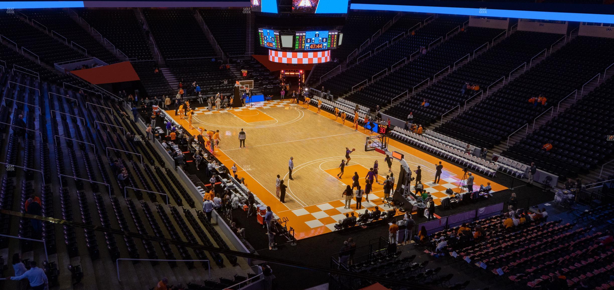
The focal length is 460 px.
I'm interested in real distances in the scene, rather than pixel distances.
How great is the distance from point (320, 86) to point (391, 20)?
1181 centimetres

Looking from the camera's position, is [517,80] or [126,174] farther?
[517,80]

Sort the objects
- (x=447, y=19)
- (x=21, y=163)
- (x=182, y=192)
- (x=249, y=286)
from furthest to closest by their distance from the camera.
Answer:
(x=447, y=19) > (x=182, y=192) > (x=21, y=163) > (x=249, y=286)

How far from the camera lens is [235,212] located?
1847 cm

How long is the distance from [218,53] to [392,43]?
17.1 meters

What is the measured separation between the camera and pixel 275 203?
19.7 meters

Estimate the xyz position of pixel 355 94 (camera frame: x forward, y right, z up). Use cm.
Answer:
(3847, 405, 424)

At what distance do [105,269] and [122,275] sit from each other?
1.45ft

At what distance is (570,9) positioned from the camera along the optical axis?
29.5m

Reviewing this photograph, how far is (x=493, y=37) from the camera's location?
37.1 m

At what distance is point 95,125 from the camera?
2427cm

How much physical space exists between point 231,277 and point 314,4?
14809mm

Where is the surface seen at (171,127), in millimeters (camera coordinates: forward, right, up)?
(27828, -8222, 1088)

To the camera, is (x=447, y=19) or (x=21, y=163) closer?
(x=21, y=163)

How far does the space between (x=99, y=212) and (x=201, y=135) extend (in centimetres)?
1153

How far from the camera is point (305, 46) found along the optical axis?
963 inches

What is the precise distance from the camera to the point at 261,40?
2614 centimetres

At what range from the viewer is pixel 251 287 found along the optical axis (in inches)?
489

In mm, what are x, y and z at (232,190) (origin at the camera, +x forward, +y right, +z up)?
(19750, -3212, -1959)

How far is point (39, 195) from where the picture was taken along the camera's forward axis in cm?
1416

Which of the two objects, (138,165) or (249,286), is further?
(138,165)

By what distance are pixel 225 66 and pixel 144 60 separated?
731cm

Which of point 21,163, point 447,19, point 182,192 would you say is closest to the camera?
point 21,163
